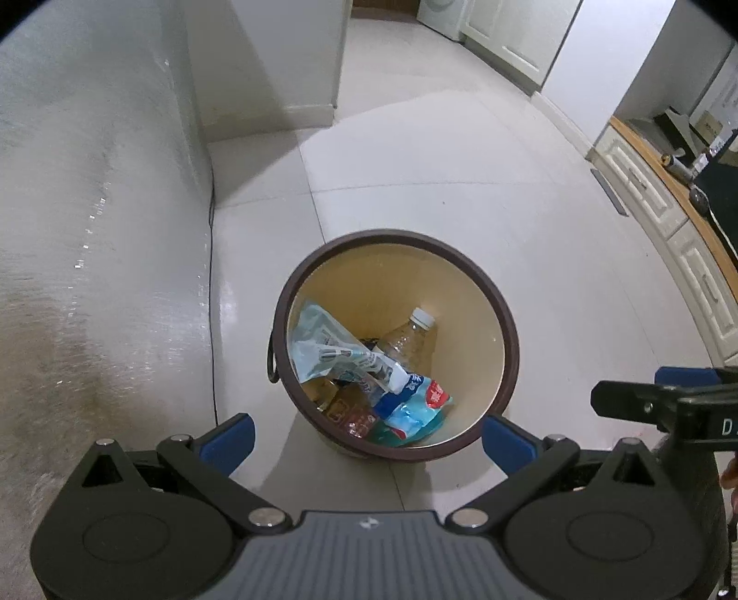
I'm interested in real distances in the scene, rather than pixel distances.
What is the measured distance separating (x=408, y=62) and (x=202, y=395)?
1.61m

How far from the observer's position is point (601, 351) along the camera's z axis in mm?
676

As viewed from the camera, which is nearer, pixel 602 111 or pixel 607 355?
pixel 607 355

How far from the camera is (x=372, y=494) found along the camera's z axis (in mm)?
496

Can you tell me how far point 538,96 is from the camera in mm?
1192

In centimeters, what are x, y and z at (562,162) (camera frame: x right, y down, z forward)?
(72.5, -64.9, 101.5)

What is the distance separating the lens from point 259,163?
2.483 feet

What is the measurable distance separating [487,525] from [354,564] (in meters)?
0.03

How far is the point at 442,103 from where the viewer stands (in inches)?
40.95

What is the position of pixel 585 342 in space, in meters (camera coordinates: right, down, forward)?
(0.501, 0.013, 0.679)

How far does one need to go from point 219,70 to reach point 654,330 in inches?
53.98

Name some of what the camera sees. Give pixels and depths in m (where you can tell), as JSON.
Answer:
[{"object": "blue packet", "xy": [410, 402], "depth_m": 0.403}, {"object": "tiled floor", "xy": [461, 152], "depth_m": 0.899}, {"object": "pale wrapper", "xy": [318, 344], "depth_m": 0.356}, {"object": "bin", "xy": [500, 319], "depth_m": 0.357}, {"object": "clear bottle", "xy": [407, 339]}]

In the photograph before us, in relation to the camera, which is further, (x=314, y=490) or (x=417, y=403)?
(x=314, y=490)

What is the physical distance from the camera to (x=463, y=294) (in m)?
0.39

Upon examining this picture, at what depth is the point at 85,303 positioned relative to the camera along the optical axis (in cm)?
17.2

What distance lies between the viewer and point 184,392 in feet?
1.20

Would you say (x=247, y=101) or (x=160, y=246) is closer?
(x=160, y=246)

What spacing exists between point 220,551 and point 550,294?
0.82 m
